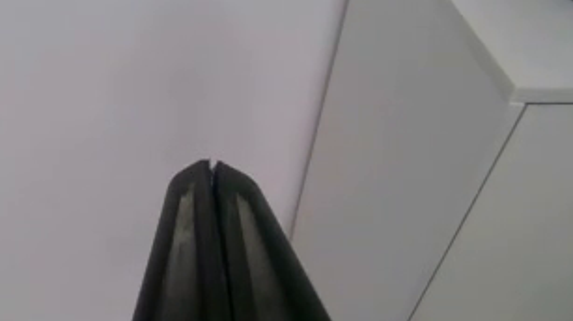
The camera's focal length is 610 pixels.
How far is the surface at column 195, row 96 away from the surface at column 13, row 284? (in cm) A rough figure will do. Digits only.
43

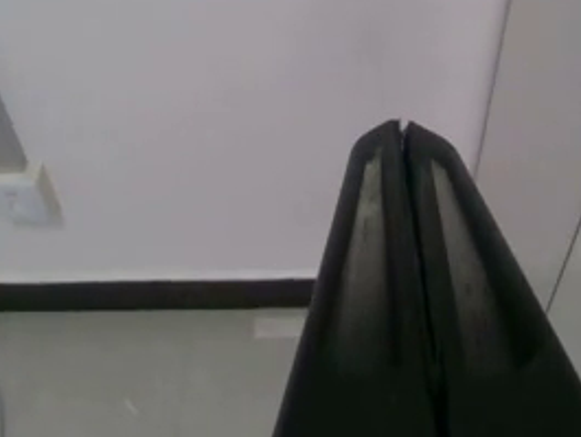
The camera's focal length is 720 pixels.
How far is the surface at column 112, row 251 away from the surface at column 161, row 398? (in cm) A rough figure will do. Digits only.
23

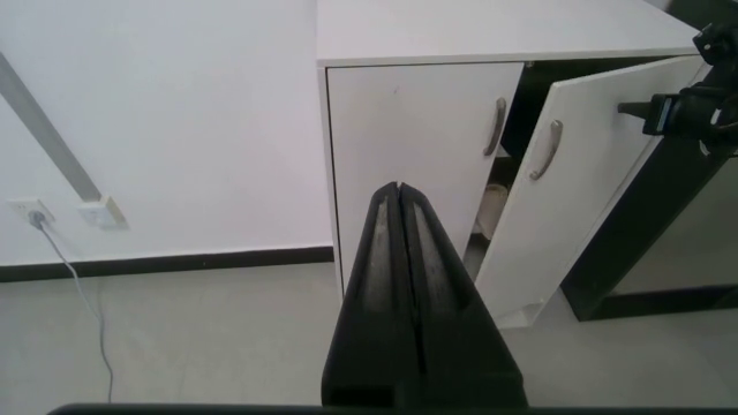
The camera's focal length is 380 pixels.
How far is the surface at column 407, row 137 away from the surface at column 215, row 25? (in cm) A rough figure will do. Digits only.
44

